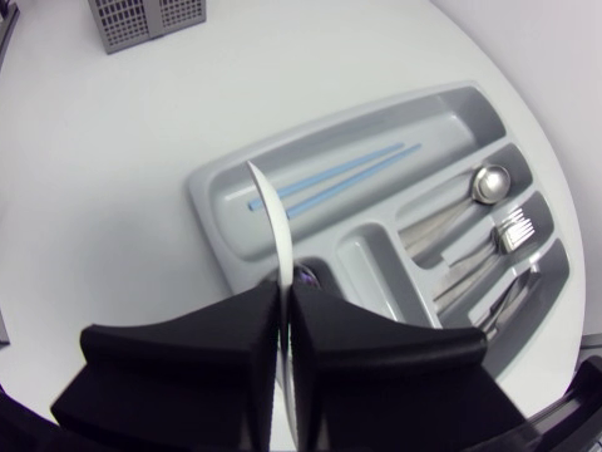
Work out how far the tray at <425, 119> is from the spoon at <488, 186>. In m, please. The distance is about 0.111 m.
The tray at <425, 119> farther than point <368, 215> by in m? Close to 0.098 m.
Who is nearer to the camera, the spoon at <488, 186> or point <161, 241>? It looks like point <161, 241> is nearer.
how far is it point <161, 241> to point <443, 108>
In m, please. It's about 0.344 m.
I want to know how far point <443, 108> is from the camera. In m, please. 0.302 m or so.
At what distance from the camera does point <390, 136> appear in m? Estimated at 0.288 m.
